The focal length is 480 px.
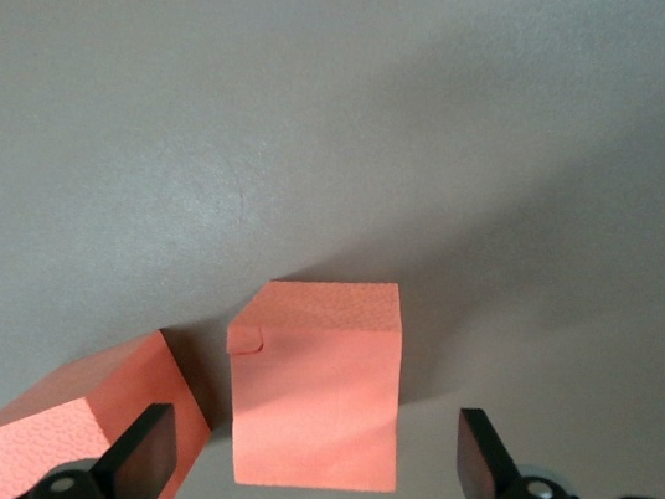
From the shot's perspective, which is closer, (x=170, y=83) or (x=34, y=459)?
(x=34, y=459)

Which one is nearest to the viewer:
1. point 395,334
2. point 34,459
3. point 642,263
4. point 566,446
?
point 395,334

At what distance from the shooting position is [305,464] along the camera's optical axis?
0.172 m

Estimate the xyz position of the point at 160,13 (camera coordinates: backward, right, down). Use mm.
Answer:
(-200, -71, -98)

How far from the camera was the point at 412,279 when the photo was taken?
214mm

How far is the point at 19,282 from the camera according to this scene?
9.17 inches

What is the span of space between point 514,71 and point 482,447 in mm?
145

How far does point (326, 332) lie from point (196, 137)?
4.20 inches

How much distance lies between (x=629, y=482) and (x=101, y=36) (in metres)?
0.314

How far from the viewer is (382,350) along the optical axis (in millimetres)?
159

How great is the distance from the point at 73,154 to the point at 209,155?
0.203 ft

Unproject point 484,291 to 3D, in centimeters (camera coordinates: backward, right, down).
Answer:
(-21.1, 6.8, 1.8)

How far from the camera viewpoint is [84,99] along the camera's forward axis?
21.1 cm

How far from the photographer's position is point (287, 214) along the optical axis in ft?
0.698

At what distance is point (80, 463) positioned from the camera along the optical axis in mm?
156

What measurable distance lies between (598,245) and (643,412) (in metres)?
0.084

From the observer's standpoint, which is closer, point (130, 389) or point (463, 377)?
point (130, 389)

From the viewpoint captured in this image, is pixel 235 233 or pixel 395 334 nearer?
pixel 395 334

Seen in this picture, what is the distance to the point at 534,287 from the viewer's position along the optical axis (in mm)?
209

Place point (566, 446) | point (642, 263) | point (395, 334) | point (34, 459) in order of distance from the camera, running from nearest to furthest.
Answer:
point (395, 334)
point (34, 459)
point (642, 263)
point (566, 446)

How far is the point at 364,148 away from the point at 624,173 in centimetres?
10.9

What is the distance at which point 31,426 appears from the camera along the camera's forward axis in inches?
7.03

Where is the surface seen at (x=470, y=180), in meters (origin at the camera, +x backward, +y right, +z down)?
(-0.202, 0.059, -0.029)
